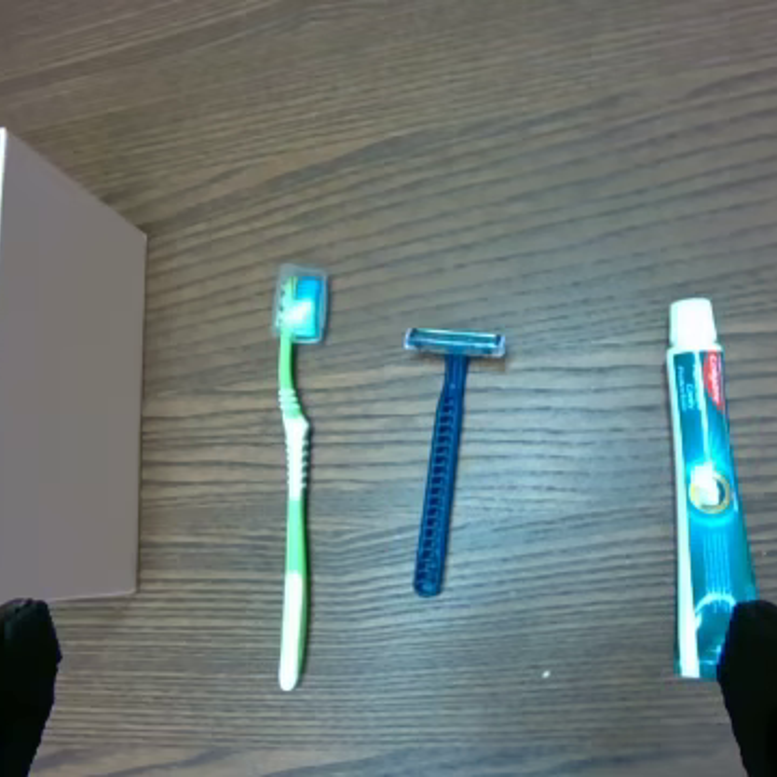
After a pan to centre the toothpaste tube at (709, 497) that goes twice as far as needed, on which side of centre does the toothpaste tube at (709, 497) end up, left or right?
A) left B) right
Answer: A
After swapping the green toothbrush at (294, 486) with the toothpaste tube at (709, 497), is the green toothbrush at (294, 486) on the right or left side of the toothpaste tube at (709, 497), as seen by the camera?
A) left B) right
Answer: B
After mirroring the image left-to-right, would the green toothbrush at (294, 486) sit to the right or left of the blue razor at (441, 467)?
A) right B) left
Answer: A
